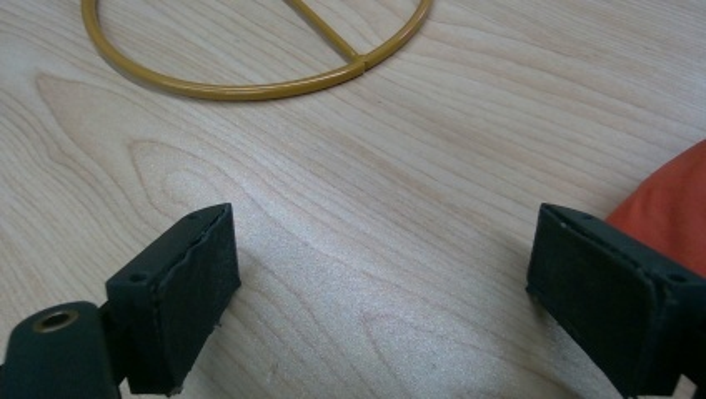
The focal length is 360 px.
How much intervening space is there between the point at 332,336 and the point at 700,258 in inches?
3.35

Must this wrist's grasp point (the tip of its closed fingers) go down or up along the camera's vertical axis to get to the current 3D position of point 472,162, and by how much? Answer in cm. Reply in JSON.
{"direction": "up", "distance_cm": 2.1}

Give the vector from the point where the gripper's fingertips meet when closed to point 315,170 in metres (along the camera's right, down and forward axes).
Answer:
(-0.021, -0.018, 0.006)

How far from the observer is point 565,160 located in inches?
4.71

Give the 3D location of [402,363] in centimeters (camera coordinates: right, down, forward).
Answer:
(1.3, 4.1, 9.0)

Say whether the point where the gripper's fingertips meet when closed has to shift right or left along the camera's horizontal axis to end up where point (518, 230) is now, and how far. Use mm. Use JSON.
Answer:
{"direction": "right", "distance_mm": 41}

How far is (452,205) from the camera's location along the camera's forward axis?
0.112 m

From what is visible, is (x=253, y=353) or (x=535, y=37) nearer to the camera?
(x=253, y=353)

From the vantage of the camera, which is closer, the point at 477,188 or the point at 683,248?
the point at 683,248

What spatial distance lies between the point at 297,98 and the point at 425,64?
0.052 meters

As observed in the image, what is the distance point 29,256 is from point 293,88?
0.097 metres

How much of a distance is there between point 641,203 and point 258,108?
12.1 centimetres

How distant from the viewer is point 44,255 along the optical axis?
0.105 metres

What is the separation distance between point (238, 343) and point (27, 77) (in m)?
0.136

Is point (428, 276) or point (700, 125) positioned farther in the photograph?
point (700, 125)

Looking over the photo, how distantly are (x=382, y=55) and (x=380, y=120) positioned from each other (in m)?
0.031

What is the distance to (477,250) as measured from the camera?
0.105m

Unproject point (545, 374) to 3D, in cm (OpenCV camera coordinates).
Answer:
(4.8, 4.3, 8.9)

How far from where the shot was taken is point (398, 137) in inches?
4.90

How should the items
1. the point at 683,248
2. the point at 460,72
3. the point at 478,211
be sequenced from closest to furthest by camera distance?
the point at 683,248, the point at 478,211, the point at 460,72

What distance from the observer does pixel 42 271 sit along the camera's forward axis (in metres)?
0.103

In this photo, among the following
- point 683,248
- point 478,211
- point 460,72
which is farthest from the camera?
point 460,72

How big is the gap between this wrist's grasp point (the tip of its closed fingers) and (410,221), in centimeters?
0.9

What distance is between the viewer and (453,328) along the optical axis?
94 mm

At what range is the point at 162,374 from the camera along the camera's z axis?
2.48 inches

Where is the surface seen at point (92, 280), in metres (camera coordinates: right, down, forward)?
(-0.073, 0.023, 0.101)

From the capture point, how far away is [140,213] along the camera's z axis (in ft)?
0.365
